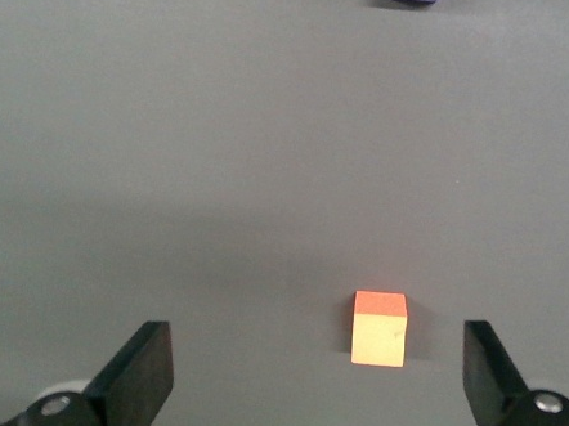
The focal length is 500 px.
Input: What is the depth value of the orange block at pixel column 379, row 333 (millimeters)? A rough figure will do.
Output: 569
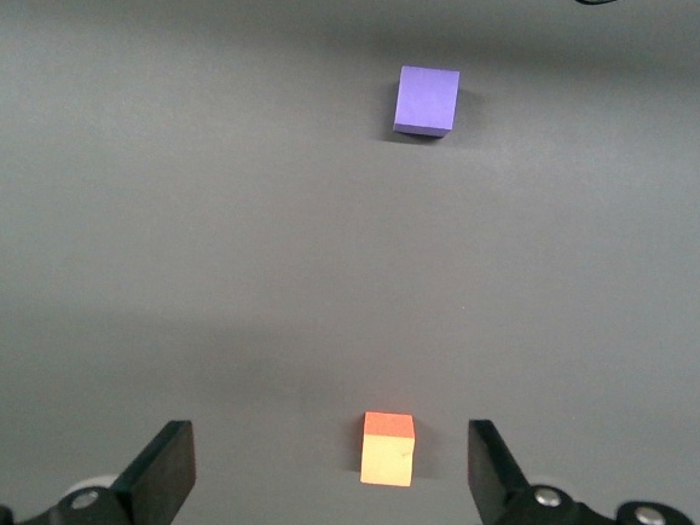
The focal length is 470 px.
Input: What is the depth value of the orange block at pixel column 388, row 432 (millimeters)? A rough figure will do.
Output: 563
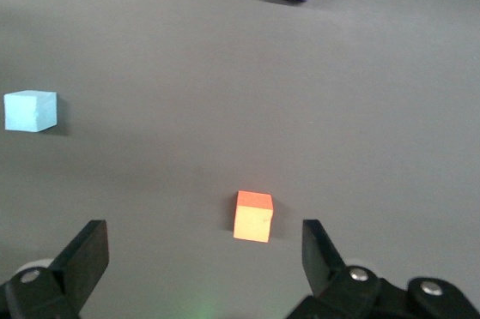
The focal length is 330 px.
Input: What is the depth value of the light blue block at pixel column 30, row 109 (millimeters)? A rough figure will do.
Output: 562
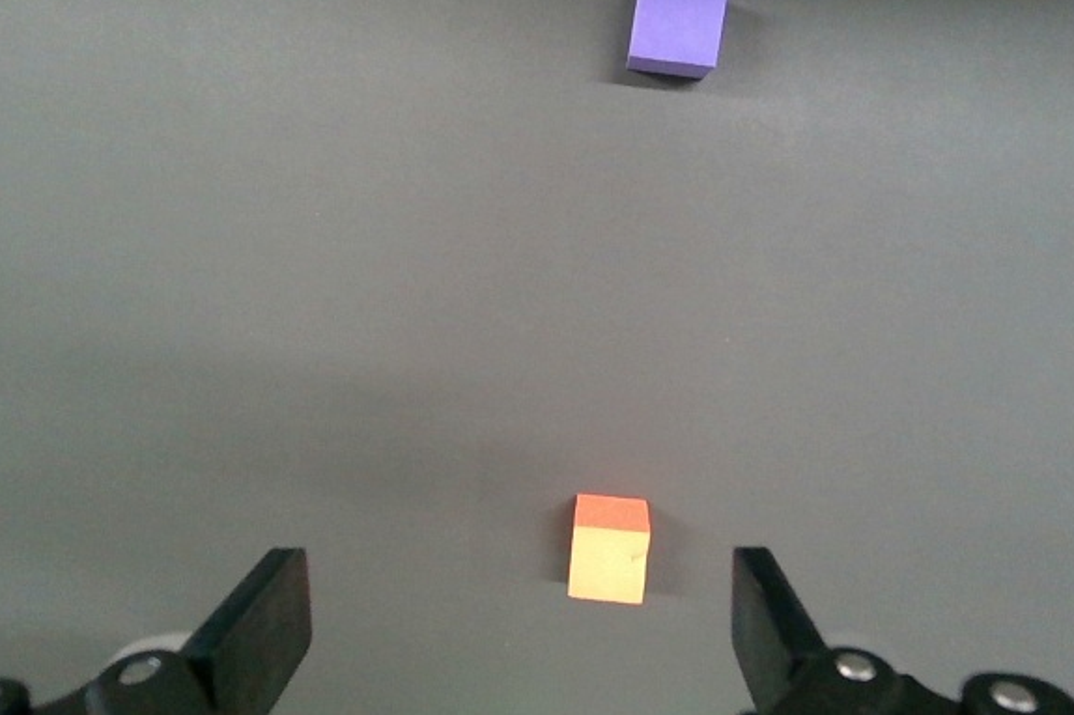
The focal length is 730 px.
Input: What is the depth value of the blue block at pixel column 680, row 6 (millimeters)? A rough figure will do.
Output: 501
